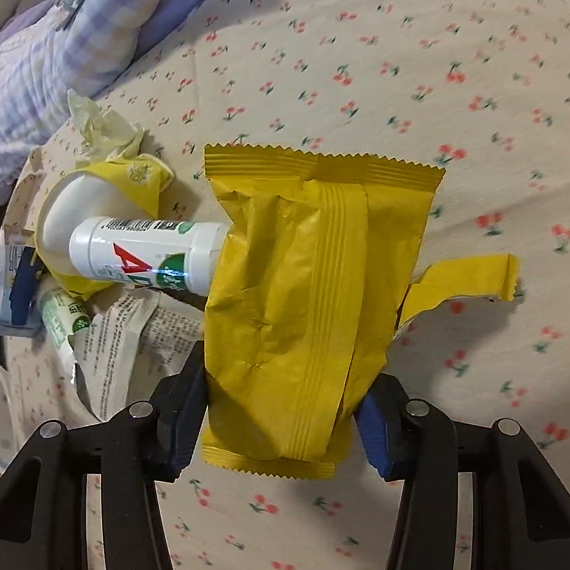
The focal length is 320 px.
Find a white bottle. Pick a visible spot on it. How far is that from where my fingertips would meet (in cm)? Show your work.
Where the fingertips would meet: pixel (282, 355), depth ≈ 12.9 cm
White bottle: pixel (142, 260), depth ≈ 14.8 cm
Ahead = object depth - fingertip depth = 14.8 - 12.9 = 1.9 cm
Right of the fingertips ≈ -6.9 cm
Down from the fingertips ≈ -4.0 cm
Distance = √(ahead² + right² + down²) = √(1.9² + (-6.9)² + (-4.0)²) = 8.2 cm
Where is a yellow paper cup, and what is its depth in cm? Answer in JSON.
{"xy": [111, 192], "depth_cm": 16.6}
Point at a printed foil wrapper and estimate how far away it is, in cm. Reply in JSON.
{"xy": [132, 343], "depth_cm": 15.1}
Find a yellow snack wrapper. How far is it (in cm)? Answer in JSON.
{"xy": [309, 307], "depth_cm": 8.2}
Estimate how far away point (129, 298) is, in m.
0.161
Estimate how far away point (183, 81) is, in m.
0.247
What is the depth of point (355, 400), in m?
0.087
